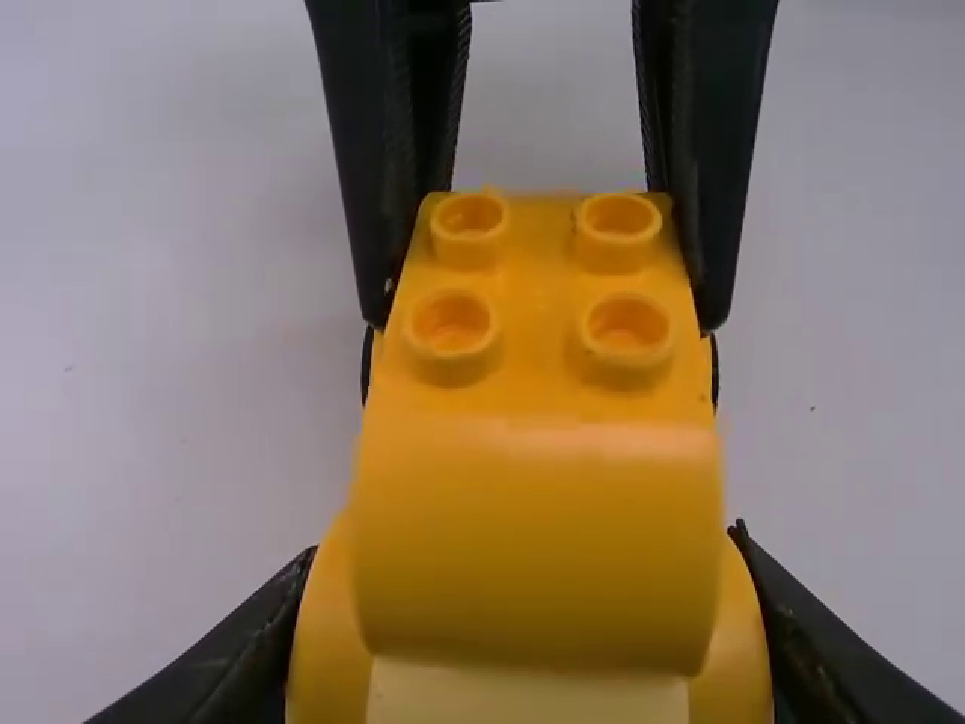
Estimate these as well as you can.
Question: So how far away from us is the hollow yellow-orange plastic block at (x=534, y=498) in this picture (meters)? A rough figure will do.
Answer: 0.05m

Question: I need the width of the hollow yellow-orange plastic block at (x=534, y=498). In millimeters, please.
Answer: 34mm

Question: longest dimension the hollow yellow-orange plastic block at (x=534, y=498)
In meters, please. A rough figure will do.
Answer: 0.05m

